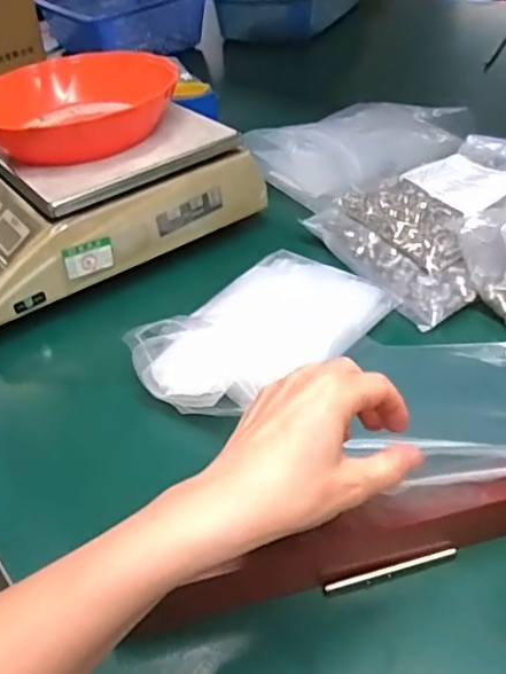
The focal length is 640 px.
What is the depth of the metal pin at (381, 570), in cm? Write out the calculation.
Edge pixels: (322, 591), (457, 550)
Physical size ~ 8.0 cm
Size in the image = sqrt((457 - 322)**2 + (591 - 550)**2) = 141 px
Depth = focal length * physical size / size in the image = 640 * 8.0 / 141 = 36.3 cm
